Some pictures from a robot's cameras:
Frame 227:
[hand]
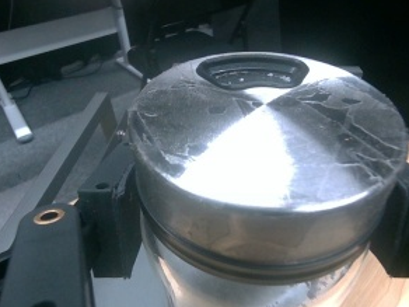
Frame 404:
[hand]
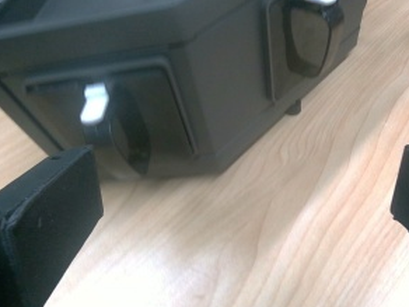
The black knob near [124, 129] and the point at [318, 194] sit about 14.0 cm from each other.
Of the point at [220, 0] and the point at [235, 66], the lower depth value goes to the point at [220, 0].
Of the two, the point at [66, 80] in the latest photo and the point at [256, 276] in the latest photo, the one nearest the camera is the point at [66, 80] in the latest photo.
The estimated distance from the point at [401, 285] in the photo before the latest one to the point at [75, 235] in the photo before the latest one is 33.5 cm.
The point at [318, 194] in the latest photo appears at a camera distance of 21.3 cm.
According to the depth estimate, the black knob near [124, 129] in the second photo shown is 16.7 cm from the camera.
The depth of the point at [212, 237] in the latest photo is 20.8 cm.
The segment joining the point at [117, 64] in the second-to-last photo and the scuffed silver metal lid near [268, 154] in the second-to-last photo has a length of 223.3 cm.
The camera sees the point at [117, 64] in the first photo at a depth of 212.2 cm.
